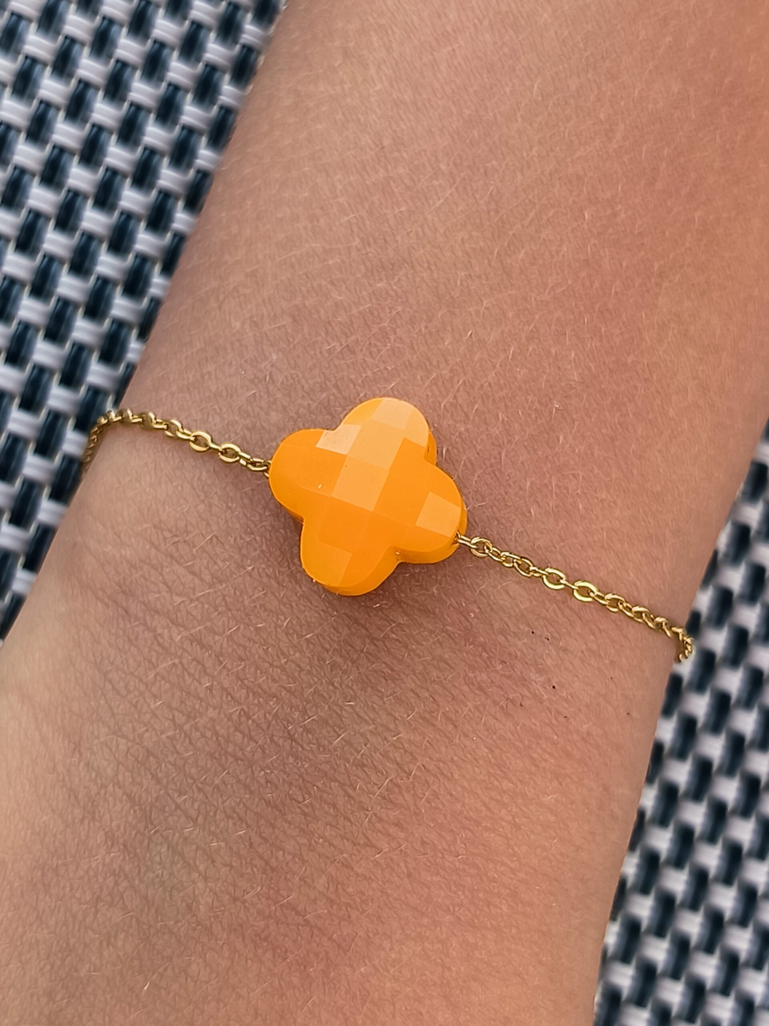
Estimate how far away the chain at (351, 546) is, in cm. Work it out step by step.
Endpoints: (92, 428), (693, 649)
Actual size ≈ 6.3 cm
Apparent size = √((693 − 92)² + (649 − 428)²) = 640 px
Focal length ≈ 710 px
Distance = focal length × actual size / apparent size = 710 × 6.3 / 640 = 7.0 cm
